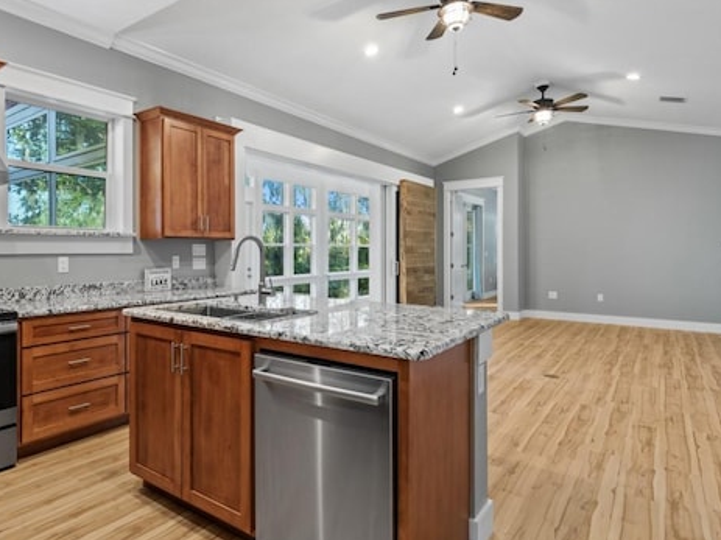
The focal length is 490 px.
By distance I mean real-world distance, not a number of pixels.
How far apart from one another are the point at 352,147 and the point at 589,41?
2.85m

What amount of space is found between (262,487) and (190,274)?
265 centimetres

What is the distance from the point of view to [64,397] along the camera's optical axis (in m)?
2.70

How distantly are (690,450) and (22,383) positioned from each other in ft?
12.7

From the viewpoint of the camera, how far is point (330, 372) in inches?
63.1

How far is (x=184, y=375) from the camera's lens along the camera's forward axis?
2.03m

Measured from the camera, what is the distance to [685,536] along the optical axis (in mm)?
2242

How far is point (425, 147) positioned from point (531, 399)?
492cm

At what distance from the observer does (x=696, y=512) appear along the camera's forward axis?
244cm

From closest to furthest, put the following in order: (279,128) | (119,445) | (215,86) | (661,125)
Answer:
(119,445)
(215,86)
(279,128)
(661,125)

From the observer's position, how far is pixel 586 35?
461 cm

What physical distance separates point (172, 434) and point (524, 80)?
18.4 ft

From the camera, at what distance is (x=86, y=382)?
2.80m

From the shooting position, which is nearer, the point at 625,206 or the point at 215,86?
the point at 215,86

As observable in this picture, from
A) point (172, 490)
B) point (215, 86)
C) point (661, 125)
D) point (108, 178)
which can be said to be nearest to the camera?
point (172, 490)

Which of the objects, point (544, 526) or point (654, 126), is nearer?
point (544, 526)

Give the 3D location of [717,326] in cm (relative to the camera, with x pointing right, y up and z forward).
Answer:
(488, -75, 741)

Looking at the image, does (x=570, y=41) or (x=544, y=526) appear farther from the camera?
(x=570, y=41)

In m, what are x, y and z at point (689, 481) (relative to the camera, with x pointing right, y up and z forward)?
(1.66, -1.07, 2.76)

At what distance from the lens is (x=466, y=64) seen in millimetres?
5236

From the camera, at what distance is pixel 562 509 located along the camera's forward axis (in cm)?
241

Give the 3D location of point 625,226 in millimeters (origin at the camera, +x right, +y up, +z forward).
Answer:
(3950, 682, 7858)

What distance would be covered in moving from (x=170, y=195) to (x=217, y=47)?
51.5 inches
